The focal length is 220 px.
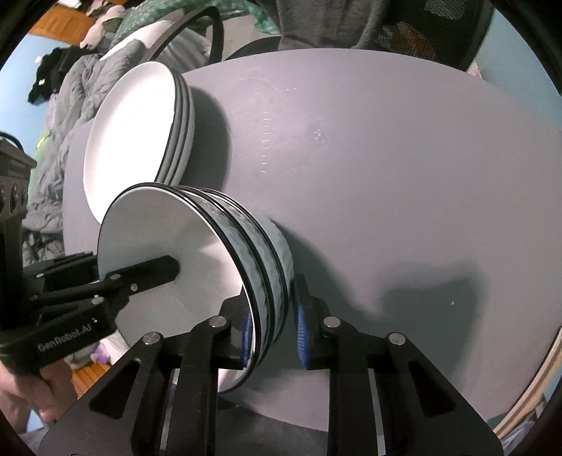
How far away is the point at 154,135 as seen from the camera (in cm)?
18.5

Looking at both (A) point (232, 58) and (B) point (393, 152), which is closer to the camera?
(B) point (393, 152)

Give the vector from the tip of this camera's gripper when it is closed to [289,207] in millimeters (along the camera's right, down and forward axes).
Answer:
(11, -50, 24)

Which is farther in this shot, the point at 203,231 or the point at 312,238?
the point at 312,238

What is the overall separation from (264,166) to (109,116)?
21.3 centimetres

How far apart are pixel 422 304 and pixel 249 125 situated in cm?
19.2

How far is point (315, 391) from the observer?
15.7cm

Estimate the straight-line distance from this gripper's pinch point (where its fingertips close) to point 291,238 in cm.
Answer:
4.0

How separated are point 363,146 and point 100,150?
0.939 ft

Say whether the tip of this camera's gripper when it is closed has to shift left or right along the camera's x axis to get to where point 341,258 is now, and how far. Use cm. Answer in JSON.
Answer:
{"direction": "right", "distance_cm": 4.7}

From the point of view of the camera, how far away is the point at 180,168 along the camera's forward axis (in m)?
0.147

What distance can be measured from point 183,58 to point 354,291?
1169mm

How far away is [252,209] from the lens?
0.163 m

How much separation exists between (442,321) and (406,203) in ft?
0.324

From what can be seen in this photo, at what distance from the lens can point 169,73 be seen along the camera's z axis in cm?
12.6

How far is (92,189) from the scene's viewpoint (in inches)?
7.29

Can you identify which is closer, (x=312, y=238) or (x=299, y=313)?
(x=299, y=313)

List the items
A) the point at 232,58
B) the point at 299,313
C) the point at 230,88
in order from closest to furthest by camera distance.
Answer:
the point at 299,313 → the point at 230,88 → the point at 232,58

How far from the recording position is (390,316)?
13.3 centimetres

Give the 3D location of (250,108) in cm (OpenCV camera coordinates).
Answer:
(-1.8, -9.6, 15.7)

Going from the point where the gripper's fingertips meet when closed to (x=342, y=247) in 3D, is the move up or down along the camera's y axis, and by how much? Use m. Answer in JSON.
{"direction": "up", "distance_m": 0.022}

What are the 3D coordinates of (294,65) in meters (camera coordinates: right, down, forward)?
(0.018, -0.134, 0.141)

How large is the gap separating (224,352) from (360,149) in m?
0.141

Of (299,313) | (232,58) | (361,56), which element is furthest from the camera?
(232,58)

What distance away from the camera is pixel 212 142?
0.171m

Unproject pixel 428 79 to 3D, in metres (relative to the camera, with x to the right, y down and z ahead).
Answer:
(0.123, -0.116, 0.106)

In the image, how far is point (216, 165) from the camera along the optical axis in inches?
6.72
